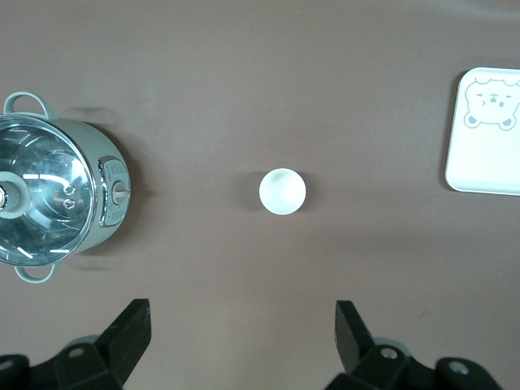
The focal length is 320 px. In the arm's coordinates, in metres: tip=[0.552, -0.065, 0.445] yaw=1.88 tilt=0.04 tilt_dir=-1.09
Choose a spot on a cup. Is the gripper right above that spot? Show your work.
Cup: at (282, 191)
Where the gripper would land: (267, 208)
Offset right in the picture ≈ 0.029 m
Offset up in the picture ≈ 0.037 m
Picture right, in the arm's axes = (cos(yaw), sin(yaw)) = (cos(1.88), sin(1.88)) = (-0.304, 0.953)
Picture up, in the arm's axes = (-sin(yaw), cos(yaw)) = (-0.953, -0.304)
Move = offset right × picture right + offset up × picture up = 0.029 × (-0.304, 0.953) + 0.037 × (-0.953, -0.304) = (-0.044, 0.016) m
Target = tip + move = (0.552, -0.065) + (-0.044, 0.016) = (0.508, -0.049) m
Distance to move = √((-0.044)² + 0.016²) = 0.047 m
Lined up (within 0.02 m)? 0.047 ≥ 0.02, so no
